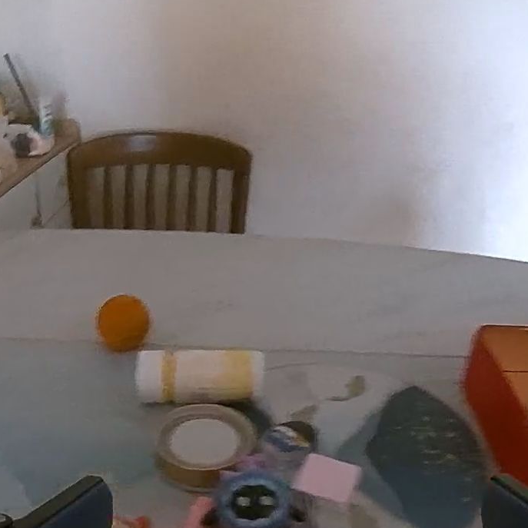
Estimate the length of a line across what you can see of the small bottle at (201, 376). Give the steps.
Physical size ≈ 10.7 cm
Opposite edges: (135, 377), (263, 376)
Size in pixels = sqrt((263 - 135)^2 + (377 - 376)^2) = 128 px
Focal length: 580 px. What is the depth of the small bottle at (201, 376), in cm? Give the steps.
Distance from the camera = focal length * physical size / size in pixels = 580 * 10.7 / 128 = 48.5 cm
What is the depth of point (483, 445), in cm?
47.3
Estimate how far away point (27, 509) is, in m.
0.372
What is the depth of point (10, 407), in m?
0.464
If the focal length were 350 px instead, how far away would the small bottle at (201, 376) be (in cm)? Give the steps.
Distance from the camera = focal length * physical size / size in pixels = 350 * 10.7 / 128 = 29.3 cm
